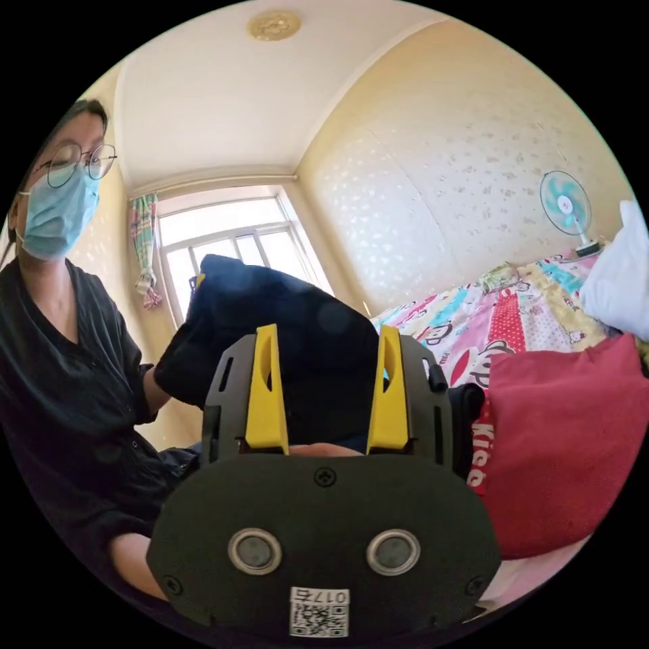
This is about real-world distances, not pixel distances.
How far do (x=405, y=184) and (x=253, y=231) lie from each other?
1894mm

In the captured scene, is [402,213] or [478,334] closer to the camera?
[478,334]

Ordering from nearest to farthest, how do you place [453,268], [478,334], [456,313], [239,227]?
[478,334] → [456,313] → [453,268] → [239,227]

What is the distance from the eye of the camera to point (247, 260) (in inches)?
83.03

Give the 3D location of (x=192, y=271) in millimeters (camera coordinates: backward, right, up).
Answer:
(-1772, -1508, 679)

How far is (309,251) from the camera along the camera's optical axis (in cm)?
238.1

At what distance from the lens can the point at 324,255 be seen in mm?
2394

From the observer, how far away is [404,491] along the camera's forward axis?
39 mm

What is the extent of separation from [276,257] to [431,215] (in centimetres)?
186.3

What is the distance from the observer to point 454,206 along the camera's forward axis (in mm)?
1132

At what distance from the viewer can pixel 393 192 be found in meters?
1.475

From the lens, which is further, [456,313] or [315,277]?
[315,277]

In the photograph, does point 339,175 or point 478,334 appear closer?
point 478,334

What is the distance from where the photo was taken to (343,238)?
7.309 ft

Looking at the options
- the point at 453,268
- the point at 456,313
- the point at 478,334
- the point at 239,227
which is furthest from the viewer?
the point at 239,227

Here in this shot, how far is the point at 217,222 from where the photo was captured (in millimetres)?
2001

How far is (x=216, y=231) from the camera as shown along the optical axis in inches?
77.88

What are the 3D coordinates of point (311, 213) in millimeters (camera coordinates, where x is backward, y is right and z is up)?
(-2389, -197, 1672)

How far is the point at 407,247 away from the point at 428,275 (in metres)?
0.352

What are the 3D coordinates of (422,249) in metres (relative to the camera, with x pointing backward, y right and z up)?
(-1.543, 0.923, 0.774)

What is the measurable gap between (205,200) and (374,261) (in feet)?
7.861

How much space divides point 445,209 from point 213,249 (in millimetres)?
2472

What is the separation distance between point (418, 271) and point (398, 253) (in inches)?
11.01
